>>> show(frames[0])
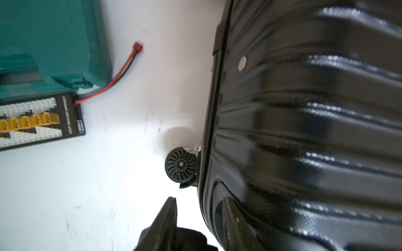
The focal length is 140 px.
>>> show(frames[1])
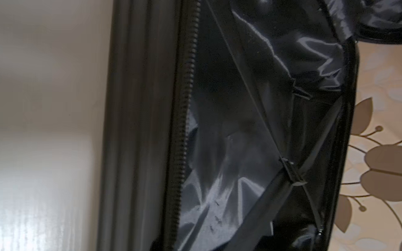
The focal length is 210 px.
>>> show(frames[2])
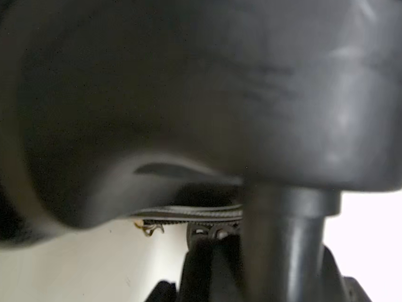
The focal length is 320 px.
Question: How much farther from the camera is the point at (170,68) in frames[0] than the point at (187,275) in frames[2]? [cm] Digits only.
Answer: 18.6

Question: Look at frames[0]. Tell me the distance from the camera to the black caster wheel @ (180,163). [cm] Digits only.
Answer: 22.2

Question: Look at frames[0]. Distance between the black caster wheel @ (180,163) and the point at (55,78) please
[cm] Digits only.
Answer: 20.8

